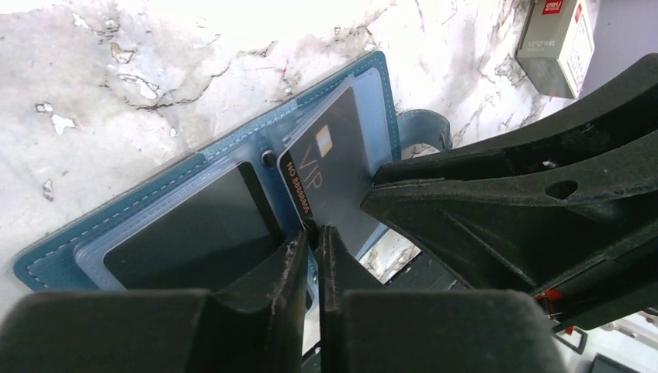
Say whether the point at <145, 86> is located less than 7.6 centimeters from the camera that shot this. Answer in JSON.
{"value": false}
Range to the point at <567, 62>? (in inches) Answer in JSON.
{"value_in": 11.3}
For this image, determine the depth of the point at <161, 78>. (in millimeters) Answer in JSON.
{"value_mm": 101}
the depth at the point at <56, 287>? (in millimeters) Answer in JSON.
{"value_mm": 93}
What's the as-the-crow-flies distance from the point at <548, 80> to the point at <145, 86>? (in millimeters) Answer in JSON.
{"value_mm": 348}
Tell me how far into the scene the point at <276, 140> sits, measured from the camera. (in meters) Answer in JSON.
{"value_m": 0.130}
